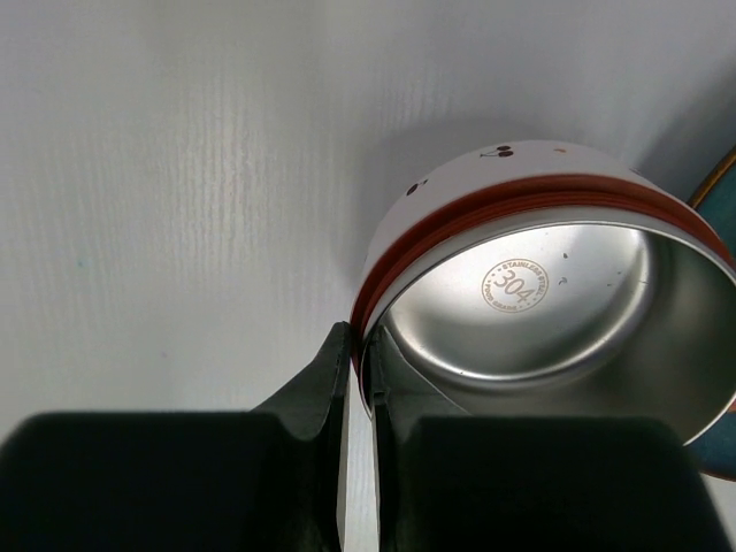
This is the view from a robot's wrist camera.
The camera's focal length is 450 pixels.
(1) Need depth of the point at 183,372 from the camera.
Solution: 0.210 metres, roughly.
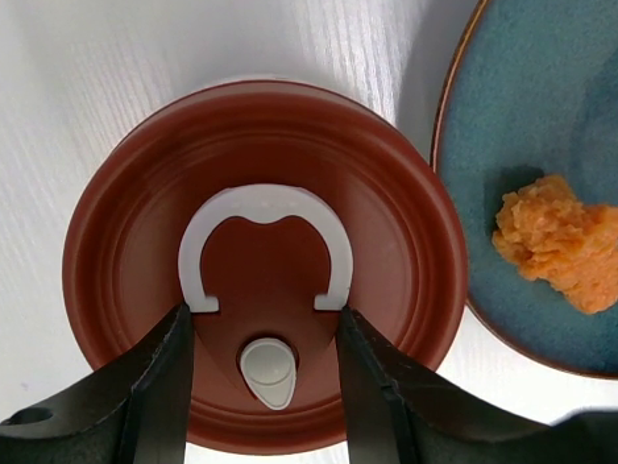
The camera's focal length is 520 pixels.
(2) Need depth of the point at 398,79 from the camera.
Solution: 0.201 metres, roughly.
